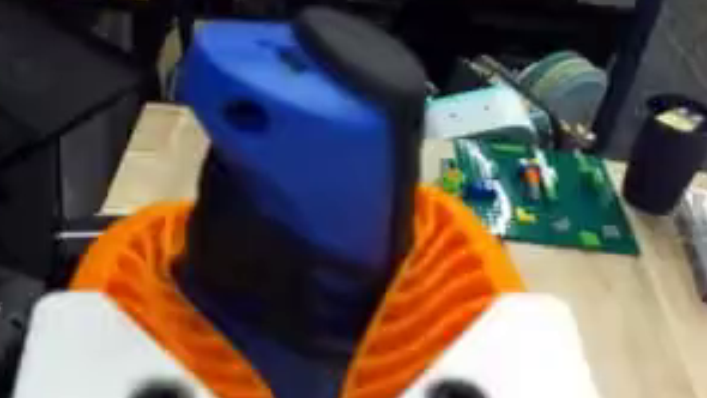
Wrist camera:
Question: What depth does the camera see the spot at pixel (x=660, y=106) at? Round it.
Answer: Approx. 88 centimetres

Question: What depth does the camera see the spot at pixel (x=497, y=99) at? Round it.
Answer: Approx. 107 centimetres

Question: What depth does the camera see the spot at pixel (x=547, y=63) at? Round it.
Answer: Approx. 123 centimetres

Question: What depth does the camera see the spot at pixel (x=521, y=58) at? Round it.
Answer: Approx. 243 centimetres

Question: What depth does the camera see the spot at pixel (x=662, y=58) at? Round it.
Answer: Approx. 330 centimetres

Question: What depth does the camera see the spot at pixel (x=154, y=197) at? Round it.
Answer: Approx. 80 centimetres

